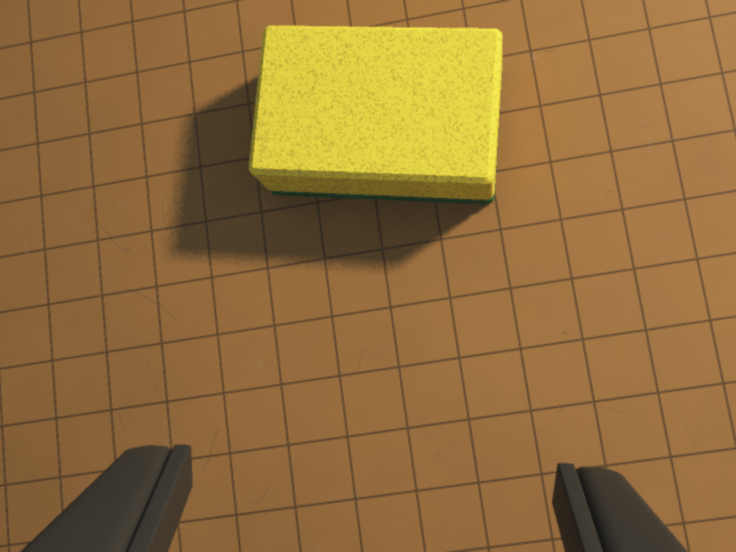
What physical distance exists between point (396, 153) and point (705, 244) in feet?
0.402

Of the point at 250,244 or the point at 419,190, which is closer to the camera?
the point at 419,190

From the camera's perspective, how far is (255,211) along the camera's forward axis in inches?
13.99

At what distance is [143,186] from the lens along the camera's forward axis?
1.197 ft

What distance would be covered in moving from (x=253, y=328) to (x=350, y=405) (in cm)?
5.0

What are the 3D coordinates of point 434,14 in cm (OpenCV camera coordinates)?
(2.7, -10.8, 35.7)

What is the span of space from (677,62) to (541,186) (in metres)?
0.073

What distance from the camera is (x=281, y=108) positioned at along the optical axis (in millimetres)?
325

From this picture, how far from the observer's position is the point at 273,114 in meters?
0.325

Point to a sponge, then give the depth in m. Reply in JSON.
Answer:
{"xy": [378, 113], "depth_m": 0.319}

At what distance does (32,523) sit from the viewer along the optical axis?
0.348 metres

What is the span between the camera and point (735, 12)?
0.338 meters

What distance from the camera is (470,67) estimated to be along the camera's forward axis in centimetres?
31.6

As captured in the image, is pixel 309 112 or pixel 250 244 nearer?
pixel 309 112

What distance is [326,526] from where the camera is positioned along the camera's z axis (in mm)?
330

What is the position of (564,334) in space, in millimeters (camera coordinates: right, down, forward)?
(75, 22, 328)

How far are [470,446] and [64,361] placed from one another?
169 millimetres
